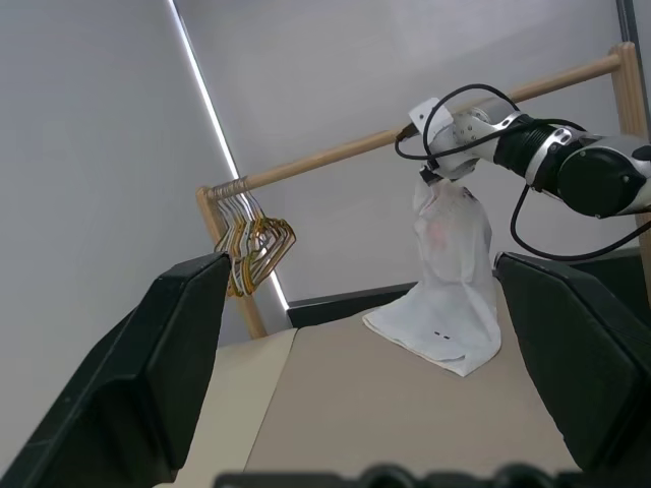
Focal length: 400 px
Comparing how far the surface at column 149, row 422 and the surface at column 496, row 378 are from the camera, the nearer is the surface at column 149, row 422.
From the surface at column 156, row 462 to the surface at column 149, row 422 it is 10 millimeters.
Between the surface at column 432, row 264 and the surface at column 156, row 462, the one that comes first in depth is the surface at column 156, row 462.
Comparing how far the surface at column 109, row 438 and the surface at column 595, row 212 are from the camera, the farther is the surface at column 595, row 212.
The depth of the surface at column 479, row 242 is 589 millimeters.
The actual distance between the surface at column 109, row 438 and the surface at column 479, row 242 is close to 589 millimeters.
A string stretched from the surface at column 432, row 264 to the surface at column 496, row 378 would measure 226 millimeters.
